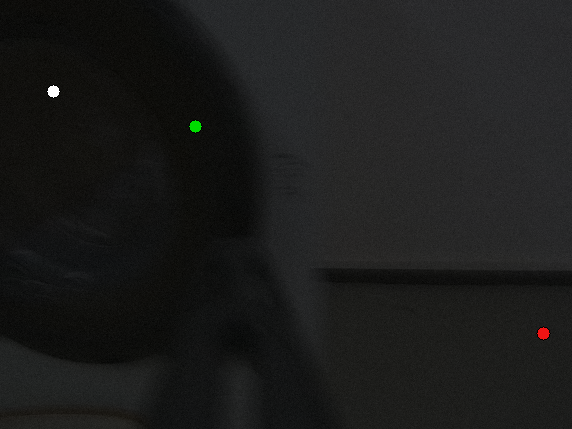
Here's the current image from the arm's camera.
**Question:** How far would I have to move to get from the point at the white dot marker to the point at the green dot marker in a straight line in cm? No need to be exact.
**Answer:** 20 cm

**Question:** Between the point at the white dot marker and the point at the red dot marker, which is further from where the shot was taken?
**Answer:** the point at the red dot marker

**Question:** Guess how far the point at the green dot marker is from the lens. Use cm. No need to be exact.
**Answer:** 36 cm

